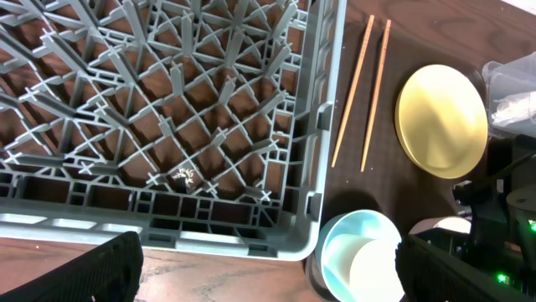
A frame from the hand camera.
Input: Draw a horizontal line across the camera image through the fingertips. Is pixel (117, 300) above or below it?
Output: below
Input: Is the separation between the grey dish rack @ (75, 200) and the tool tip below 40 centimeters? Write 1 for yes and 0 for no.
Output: 1
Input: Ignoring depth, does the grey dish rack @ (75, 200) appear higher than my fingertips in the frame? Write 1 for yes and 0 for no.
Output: 1
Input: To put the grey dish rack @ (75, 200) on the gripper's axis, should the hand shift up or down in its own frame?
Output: down
